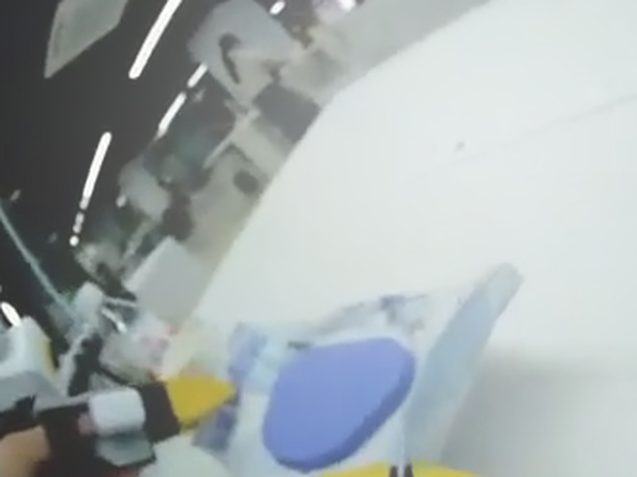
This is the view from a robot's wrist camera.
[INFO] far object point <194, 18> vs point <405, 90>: Point <194, 18>
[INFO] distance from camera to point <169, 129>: 473.3 cm
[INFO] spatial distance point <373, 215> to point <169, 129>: 494.0 cm
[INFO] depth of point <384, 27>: 95.9 cm
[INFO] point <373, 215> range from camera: 39.6 cm
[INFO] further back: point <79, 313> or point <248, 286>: Point <248, 286>
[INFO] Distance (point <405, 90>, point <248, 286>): 39.2 cm
